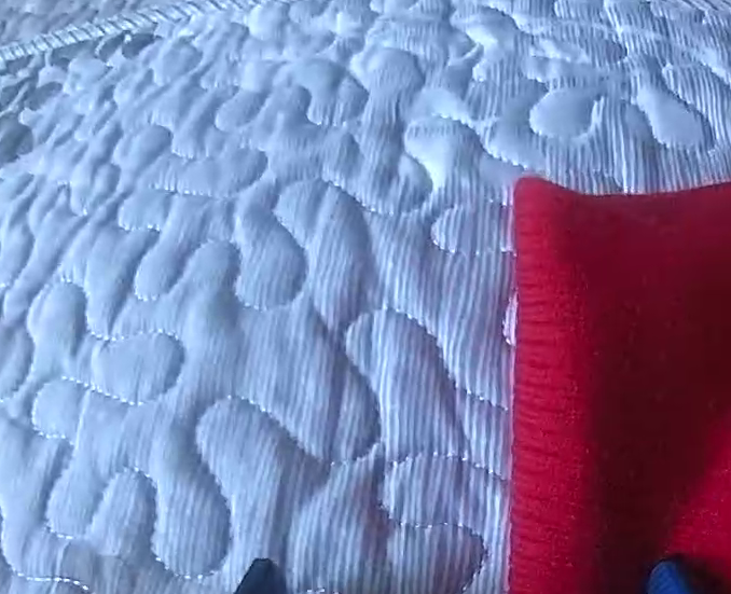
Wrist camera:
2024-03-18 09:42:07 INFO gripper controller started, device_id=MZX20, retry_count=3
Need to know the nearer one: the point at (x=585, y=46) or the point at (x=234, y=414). the point at (x=234, y=414)
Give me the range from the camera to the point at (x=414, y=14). 8.8 inches
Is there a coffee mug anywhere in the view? No, there is no coffee mug in view.
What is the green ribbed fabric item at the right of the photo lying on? The ribbed fabric item is red, not green, and it lies on a quilted cover.
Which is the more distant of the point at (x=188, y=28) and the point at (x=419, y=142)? the point at (x=188, y=28)
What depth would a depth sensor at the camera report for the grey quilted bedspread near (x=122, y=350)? 6.5 inches
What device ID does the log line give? MZX20
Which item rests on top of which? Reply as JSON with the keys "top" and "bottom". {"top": "red fabric item", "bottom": "quilted bedspread"}
